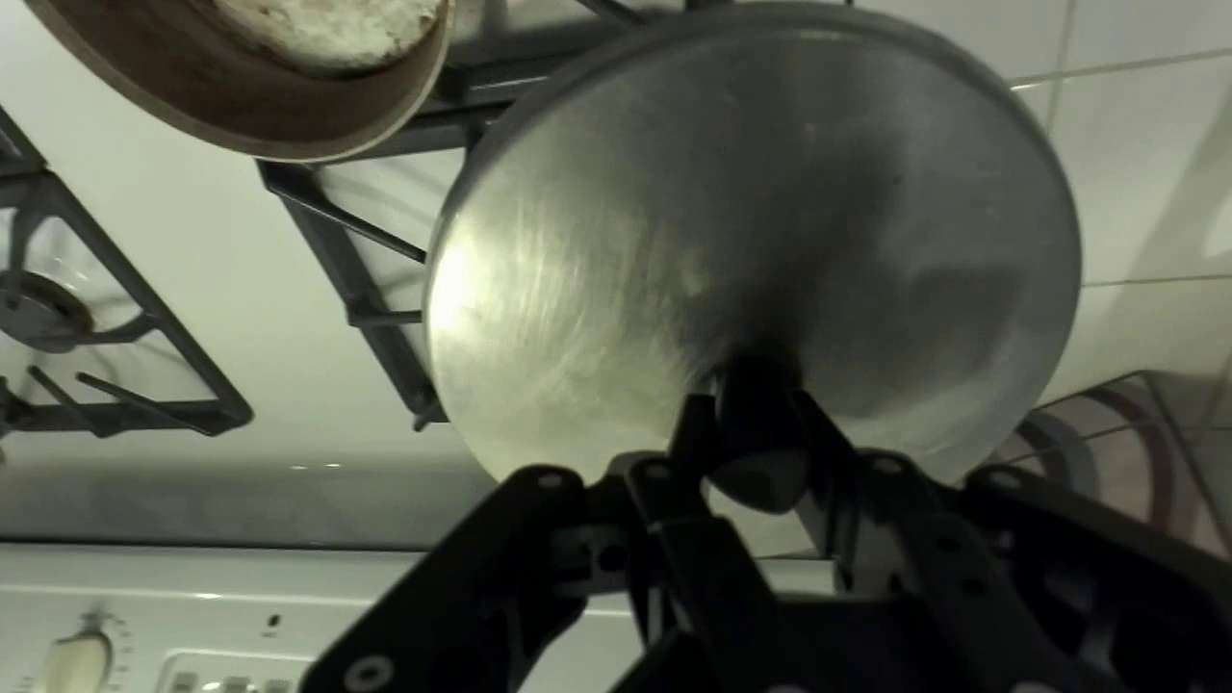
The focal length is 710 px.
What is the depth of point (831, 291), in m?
0.153
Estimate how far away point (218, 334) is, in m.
0.509
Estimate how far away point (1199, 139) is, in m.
0.301
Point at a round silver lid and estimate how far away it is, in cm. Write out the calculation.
Location: (772, 189)
Edge pixels: (435, 239), (1077, 242)
Span in the image = √((1077 − 435)² + (242 − 239)²) = 642 px
Physical span ≈ 13.5 cm
Distance = focal length × physical span ÷ span in the image = 710 × 13.5 ÷ 642 = 14.9 cm
